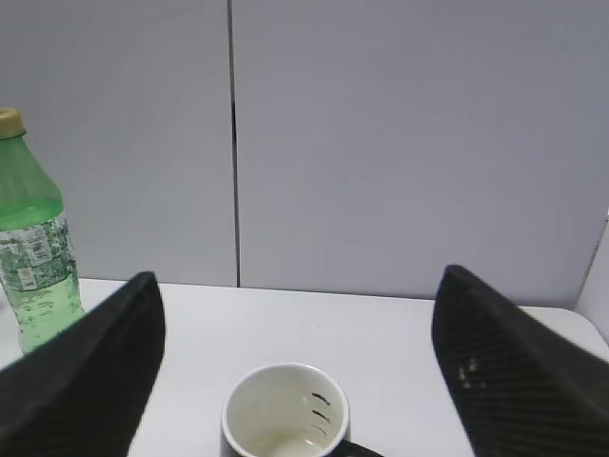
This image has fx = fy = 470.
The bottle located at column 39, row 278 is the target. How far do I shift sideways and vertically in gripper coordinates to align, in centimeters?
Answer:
Shift 20.2 centimeters left and 12.8 centimeters down.
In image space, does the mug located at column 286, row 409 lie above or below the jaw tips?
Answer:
The mug located at column 286, row 409 appears below the jaw tips in the photo.
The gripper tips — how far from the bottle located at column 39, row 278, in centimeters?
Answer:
My estimate: 32.6 centimeters.
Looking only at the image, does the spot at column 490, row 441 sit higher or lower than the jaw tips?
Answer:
The spot at column 490, row 441 is lower in the image.
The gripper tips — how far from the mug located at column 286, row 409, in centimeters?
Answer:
My estimate: 24.7 centimeters.
